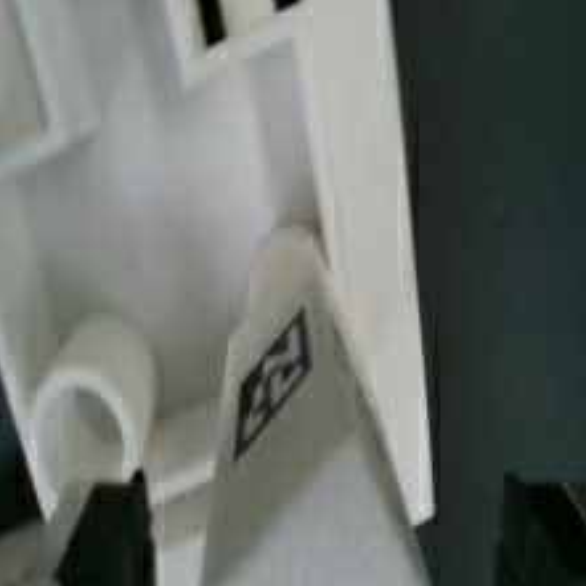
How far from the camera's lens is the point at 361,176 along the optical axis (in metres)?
0.12

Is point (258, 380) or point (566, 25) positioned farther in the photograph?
point (566, 25)

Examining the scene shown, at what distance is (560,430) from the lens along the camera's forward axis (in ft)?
0.58

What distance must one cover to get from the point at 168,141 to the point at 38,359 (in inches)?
2.31

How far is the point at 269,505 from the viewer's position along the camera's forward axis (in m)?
0.07

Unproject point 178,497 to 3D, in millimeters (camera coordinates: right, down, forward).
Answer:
(-41, 42, 153)

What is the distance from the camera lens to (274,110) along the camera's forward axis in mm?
142

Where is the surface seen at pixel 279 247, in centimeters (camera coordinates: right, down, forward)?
(-0.4, -0.9, 14.2)

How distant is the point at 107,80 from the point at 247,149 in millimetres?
47

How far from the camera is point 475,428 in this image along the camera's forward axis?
0.17 metres

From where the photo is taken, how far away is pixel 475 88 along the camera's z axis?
0.15 meters

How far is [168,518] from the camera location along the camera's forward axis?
15.0 cm

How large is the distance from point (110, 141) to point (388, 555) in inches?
4.65

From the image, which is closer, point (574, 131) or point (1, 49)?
point (1, 49)

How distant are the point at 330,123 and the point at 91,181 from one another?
0.272 feet

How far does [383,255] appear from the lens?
12.5cm

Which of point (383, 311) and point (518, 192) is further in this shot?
point (518, 192)

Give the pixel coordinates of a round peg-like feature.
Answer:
[102,407]
